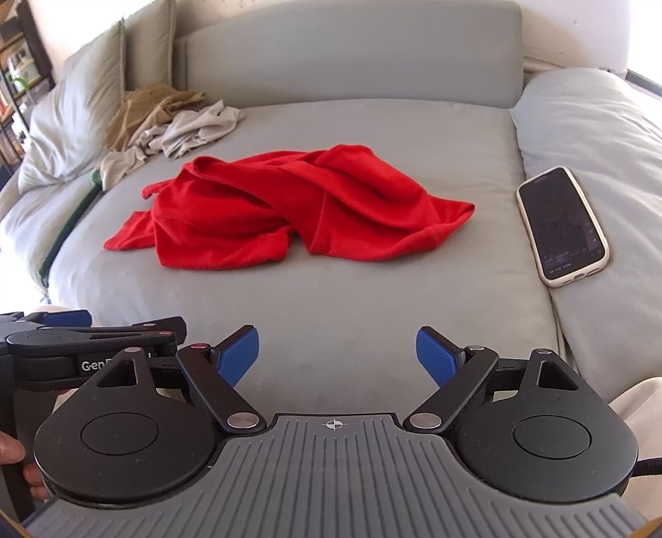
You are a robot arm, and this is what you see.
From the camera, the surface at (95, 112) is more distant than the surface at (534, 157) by 0.225 m.
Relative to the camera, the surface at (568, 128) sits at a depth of 0.329 m.
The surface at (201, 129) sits 0.544 m from the camera.
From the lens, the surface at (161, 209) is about 0.287 m away.
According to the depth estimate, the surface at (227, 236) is 0.299 m from the camera.
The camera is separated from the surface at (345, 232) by 0.293 m.
